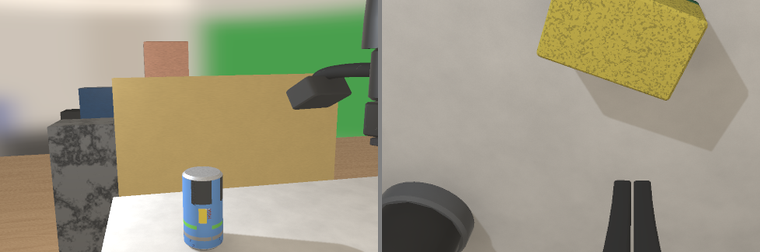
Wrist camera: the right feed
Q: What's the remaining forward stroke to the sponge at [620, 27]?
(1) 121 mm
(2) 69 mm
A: (1) 121 mm
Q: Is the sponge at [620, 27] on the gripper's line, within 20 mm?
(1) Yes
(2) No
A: (1) Yes
